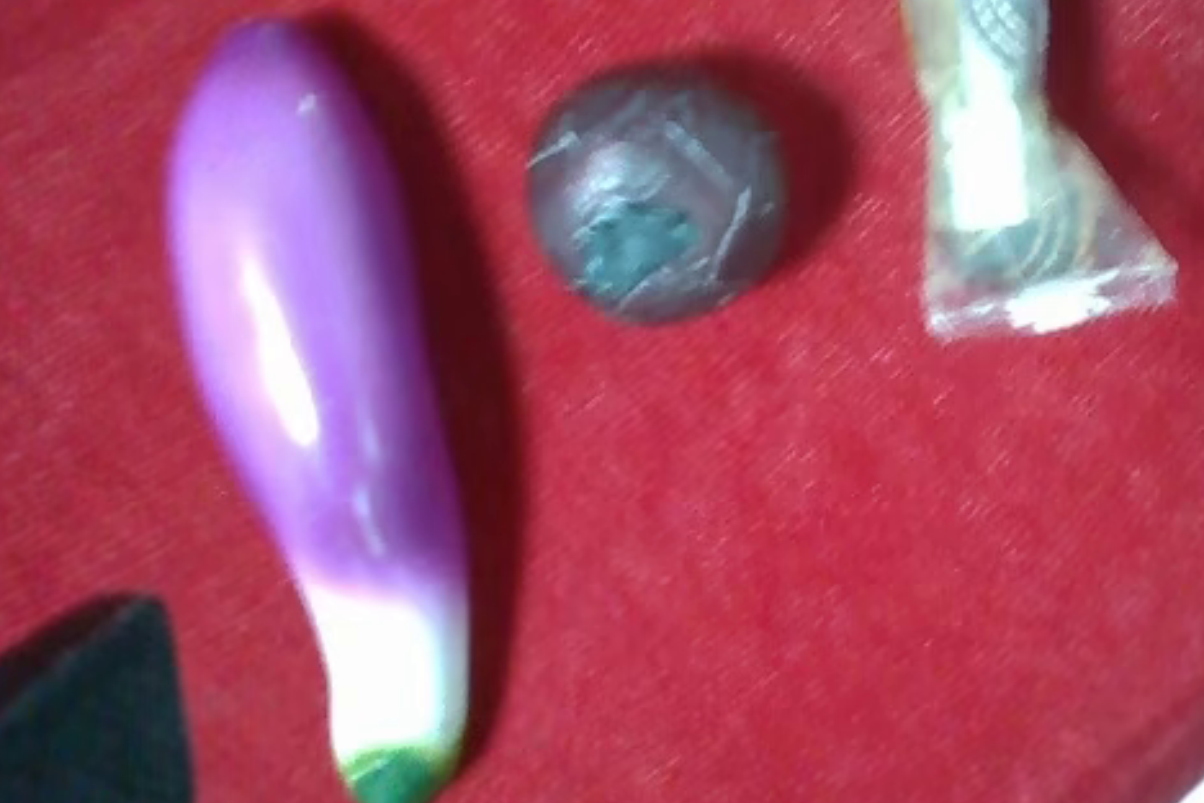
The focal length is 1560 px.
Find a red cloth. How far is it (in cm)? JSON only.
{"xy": [868, 616], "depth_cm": 39.3}
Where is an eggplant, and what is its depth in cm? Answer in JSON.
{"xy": [291, 256], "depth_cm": 34.7}
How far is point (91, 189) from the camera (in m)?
0.39
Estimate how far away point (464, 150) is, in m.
0.38
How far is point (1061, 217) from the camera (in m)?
0.34
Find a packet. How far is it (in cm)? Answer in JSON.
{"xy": [1035, 245], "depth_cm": 34.4}
